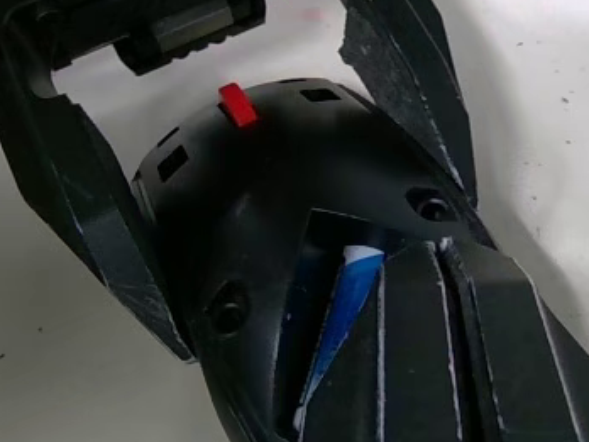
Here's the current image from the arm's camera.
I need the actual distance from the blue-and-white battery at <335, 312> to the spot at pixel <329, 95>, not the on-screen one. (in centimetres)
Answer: 5.3 centimeters.
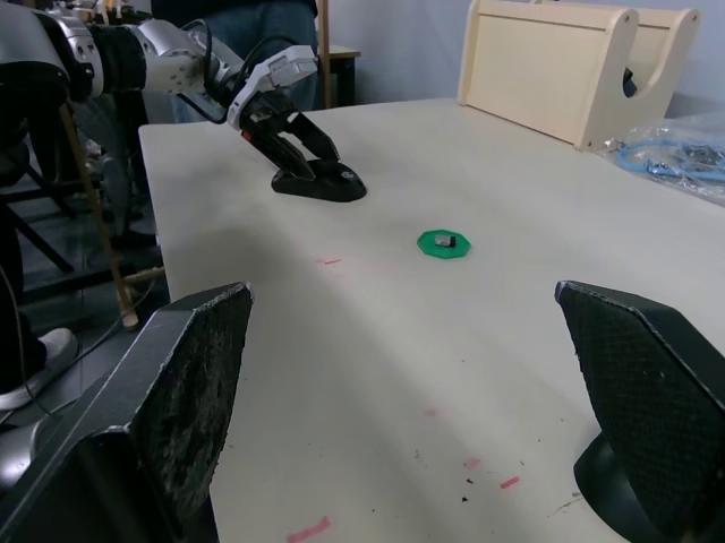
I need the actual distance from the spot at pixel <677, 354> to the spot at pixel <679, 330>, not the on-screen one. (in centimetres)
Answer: 0.7 centimeters.
